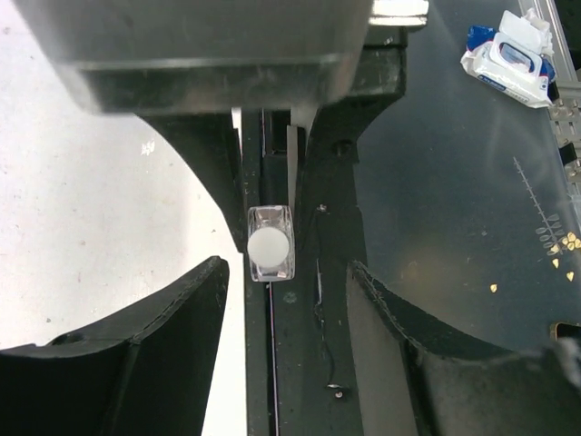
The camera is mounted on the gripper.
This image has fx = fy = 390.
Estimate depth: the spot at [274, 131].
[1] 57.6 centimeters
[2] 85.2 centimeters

1

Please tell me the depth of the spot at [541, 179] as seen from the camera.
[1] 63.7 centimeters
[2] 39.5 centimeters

1

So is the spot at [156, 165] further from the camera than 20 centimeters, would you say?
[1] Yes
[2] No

1

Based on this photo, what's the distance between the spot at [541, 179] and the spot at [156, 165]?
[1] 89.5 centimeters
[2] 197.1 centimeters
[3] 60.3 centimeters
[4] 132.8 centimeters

3

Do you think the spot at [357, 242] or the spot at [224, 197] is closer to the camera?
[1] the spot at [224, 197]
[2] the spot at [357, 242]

1

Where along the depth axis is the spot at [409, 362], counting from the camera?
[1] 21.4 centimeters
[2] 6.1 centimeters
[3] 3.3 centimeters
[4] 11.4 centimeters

2

